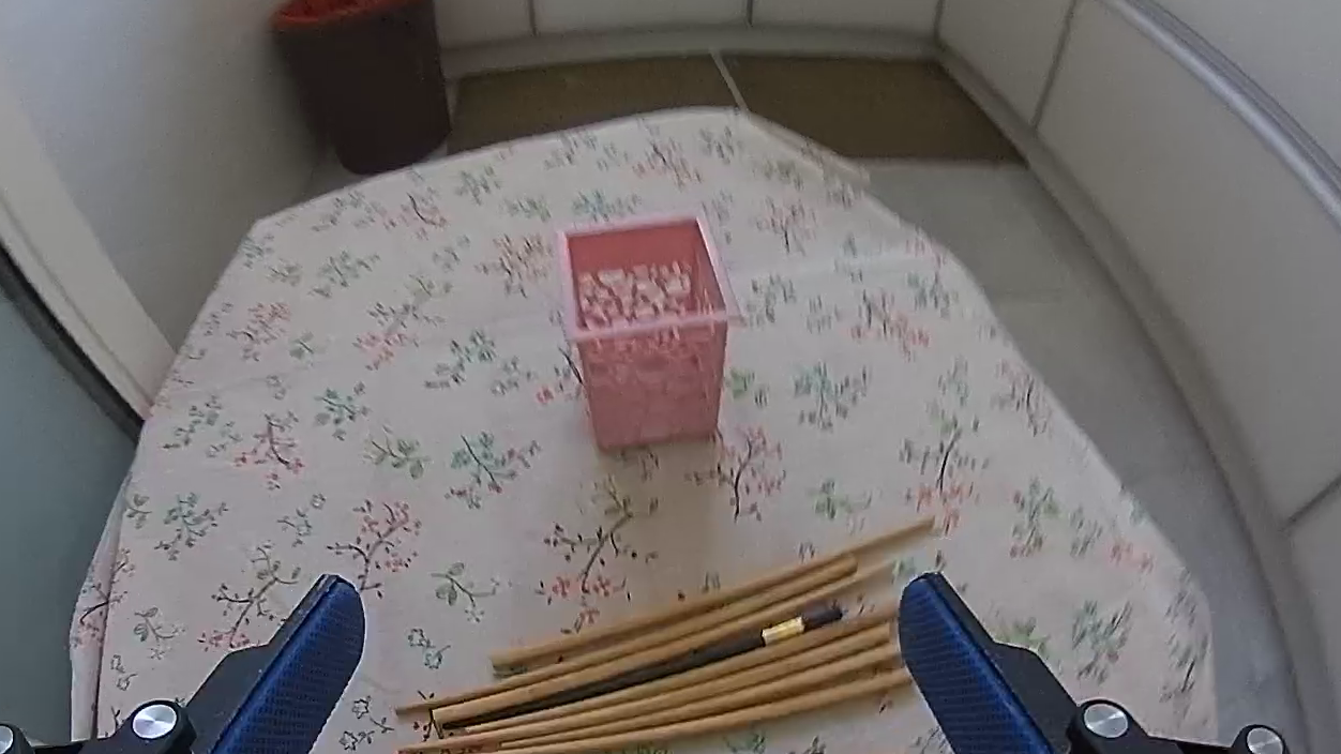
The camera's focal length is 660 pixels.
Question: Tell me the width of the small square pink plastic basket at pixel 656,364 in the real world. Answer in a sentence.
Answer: From the image, the width of the small square pink plastic basket at pixel 656,364 is estimated at 69 mm.

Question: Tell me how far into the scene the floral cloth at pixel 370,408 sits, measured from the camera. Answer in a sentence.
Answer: Measured from the camera, the floral cloth at pixel 370,408 is 393 mm away.

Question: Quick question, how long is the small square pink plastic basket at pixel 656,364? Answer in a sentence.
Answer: A ruler laid along the small square pink plastic basket at pixel 656,364 would read about 119 mm.

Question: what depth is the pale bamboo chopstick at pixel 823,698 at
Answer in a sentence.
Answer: The camera's distance to the pale bamboo chopstick at pixel 823,698 comes out to 279 mm.

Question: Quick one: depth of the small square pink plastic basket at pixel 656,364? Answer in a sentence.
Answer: In this image, the depth of the small square pink plastic basket at pixel 656,364 is roughly 312 mm.

